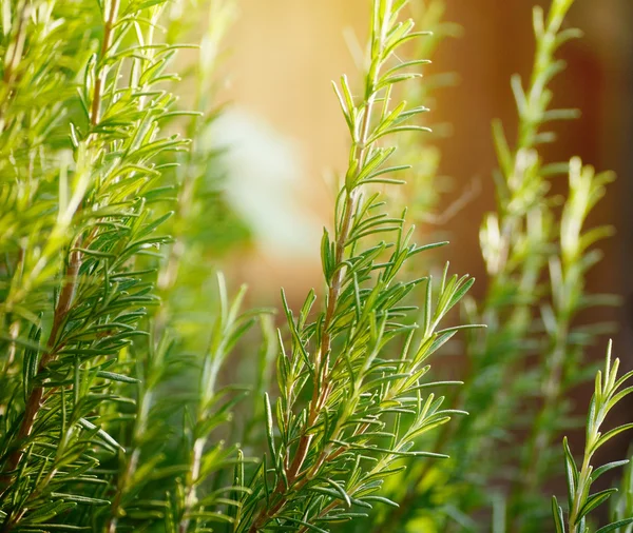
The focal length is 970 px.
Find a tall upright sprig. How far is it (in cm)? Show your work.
Pixel: (563, 322)
Edges: (519, 512), (592, 168)
Apparent size = √((592 − 519)² + (512 − 168)²) = 352 px
Actual size ≈ 15.0 cm
Depth = focal length × actual size ÷ apparent size = 970 × 15.0 ÷ 352 = 41.3 cm
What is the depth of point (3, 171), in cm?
25.7
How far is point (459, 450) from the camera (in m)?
0.397
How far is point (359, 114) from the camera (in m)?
0.285
